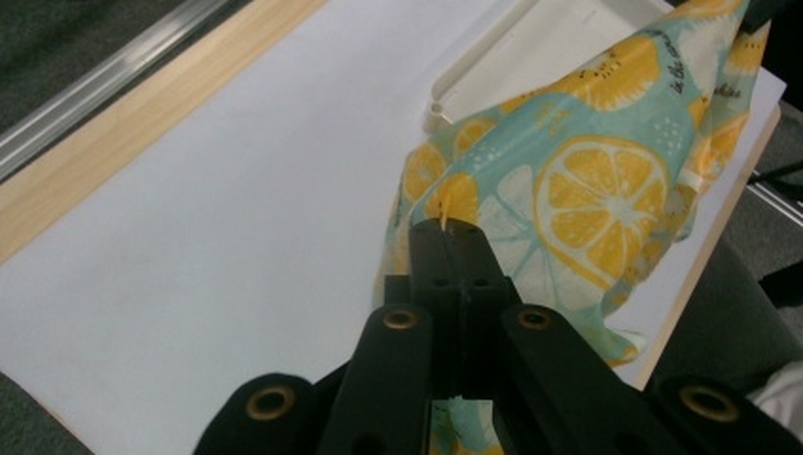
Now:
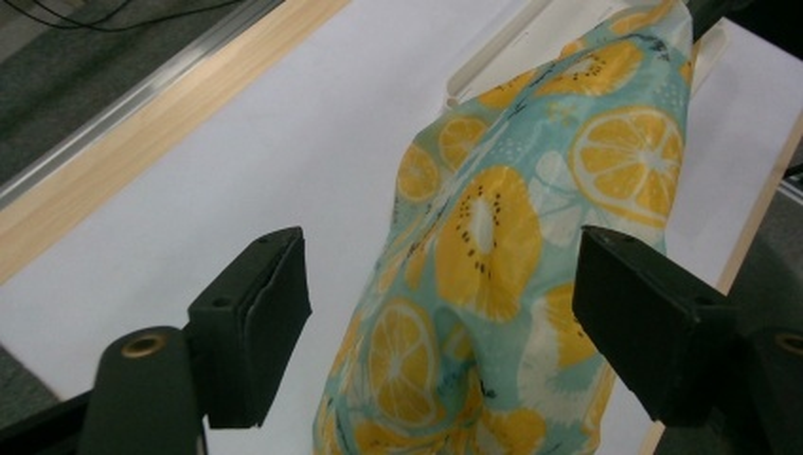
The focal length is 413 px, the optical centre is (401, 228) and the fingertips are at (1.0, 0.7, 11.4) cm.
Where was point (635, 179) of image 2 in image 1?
[594, 228]
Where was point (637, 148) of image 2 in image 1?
[609, 193]
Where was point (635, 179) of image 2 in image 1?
[594, 228]
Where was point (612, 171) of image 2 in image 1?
[574, 212]
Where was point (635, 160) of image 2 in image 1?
[602, 206]
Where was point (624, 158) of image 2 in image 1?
[591, 201]
